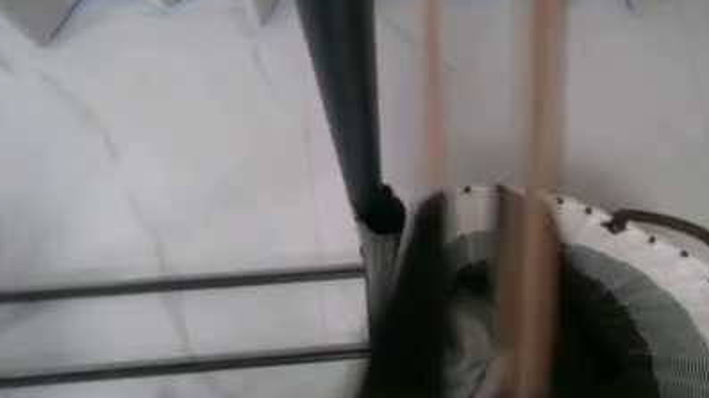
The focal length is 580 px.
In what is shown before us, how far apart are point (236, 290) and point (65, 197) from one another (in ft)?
1.194

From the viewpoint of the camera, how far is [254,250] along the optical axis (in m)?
1.084

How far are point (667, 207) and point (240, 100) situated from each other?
2.885 ft

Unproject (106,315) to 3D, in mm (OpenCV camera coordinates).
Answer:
(-435, 207, 1062)

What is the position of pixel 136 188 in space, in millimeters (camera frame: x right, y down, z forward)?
(-401, -19, 1122)

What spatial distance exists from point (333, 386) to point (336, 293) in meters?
0.165

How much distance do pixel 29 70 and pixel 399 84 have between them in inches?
28.11

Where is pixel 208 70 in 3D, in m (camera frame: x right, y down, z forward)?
(-0.283, -0.253, 1.178)

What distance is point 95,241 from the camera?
1.098 metres

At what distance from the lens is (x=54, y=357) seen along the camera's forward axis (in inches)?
41.14

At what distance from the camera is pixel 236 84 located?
3.836 feet

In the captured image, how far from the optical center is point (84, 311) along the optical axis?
106.4cm

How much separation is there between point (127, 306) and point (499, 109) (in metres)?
0.794

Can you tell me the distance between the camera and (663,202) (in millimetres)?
1089

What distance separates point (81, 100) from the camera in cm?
116.8

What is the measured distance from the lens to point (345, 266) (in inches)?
41.80

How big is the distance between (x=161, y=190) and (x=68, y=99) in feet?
0.853

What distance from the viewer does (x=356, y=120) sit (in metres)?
0.191
